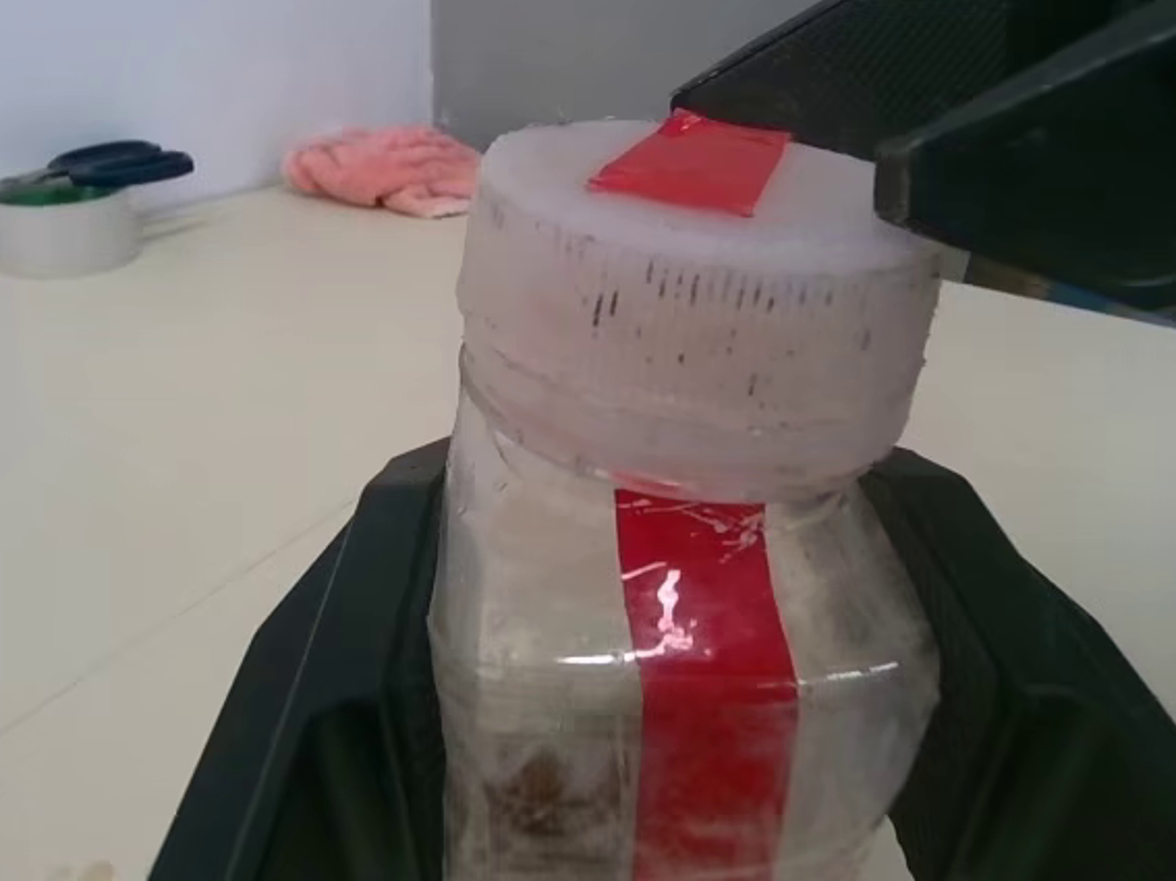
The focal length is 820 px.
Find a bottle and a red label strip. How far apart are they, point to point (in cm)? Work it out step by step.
Bottle: at (687, 662), depth ≈ 5.7 cm
Red label strip: at (702, 606), depth ≈ 5.9 cm
Offset in the image plane ≈ 0.4 cm
Depth offset = 5.9 − 5.7 = 0.2 cm
Total distance = √(offset in the image plane² + depth offset²) = √(0.4² + 0.2²) = 0.4 cm
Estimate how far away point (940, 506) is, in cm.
7.1
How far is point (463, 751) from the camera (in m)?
0.061
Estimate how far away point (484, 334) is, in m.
0.062
